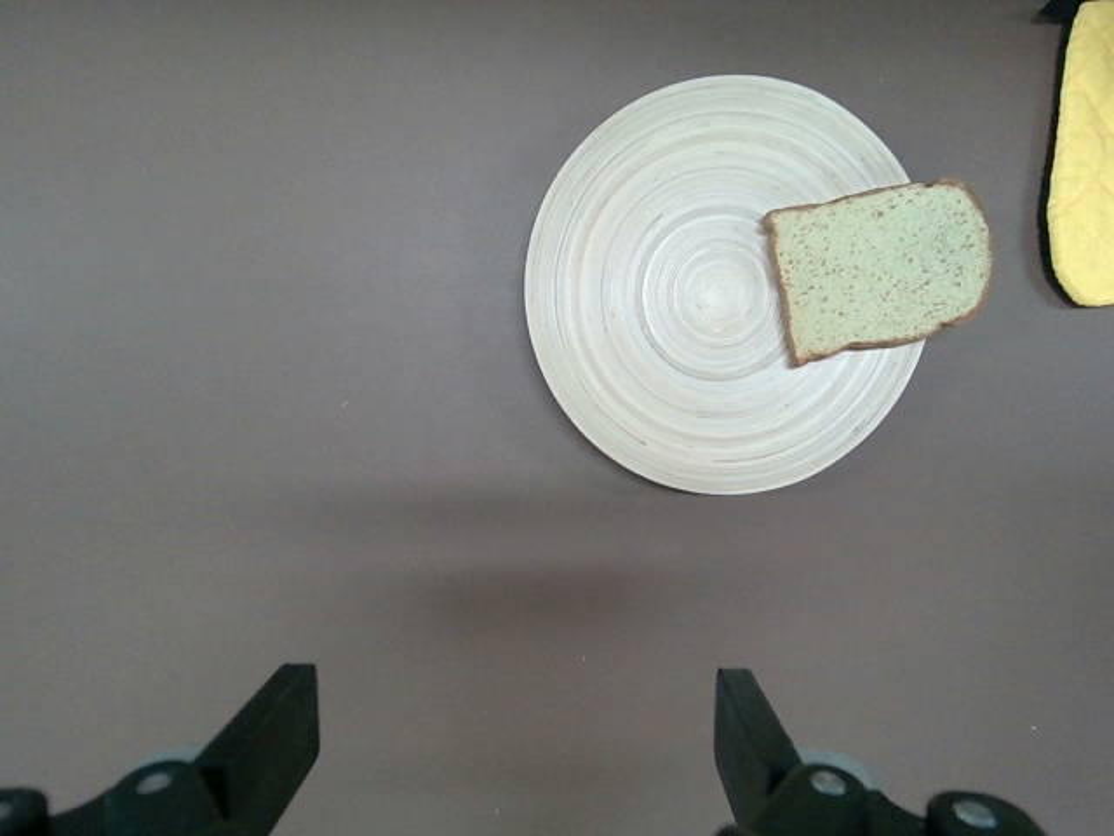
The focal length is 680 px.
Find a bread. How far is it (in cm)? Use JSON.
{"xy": [879, 269], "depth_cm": 47.7}
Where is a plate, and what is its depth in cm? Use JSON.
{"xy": [679, 296], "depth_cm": 51.7}
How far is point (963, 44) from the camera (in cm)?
51.0
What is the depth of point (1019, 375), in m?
0.535
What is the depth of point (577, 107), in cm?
51.0
